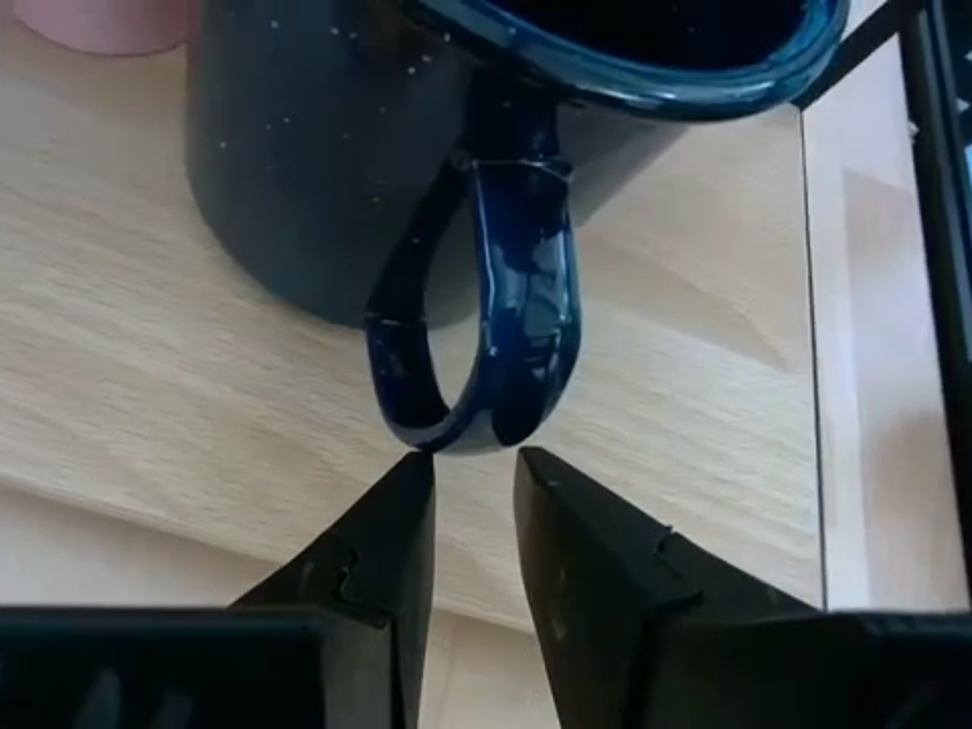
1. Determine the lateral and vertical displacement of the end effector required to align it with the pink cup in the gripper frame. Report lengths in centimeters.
left by 7.9 cm; up by 8.0 cm
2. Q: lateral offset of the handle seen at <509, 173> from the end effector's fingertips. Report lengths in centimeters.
right by 0.4 cm
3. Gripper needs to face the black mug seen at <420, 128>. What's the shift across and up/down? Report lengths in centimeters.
left by 0.7 cm; up by 5.6 cm
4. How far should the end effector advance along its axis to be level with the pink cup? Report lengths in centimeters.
around 8.9 cm
